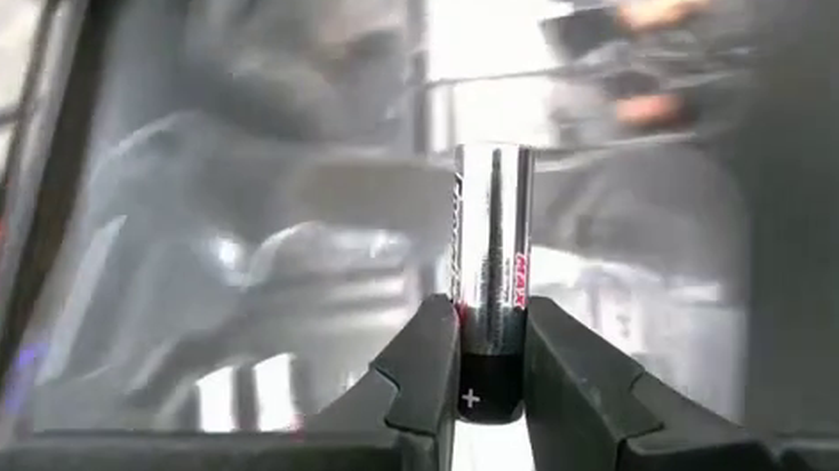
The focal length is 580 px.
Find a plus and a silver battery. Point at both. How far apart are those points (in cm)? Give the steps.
Plus: pixel (489, 374), depth: about 9.9 cm
Silver battery: pixel (489, 240), depth: about 10.3 cm
Offset in the image plane: about 2.3 cm
Depth offset = 10.3 - 9.9 = 0.4 cm
Distance = sqrt(offset in the image plane^2 + depth offset^2) = sqrt(2.3^2 + 0.4^2) = 2.3 cm
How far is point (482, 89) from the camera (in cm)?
35.2
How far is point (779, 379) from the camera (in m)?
0.25
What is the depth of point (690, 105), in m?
0.31
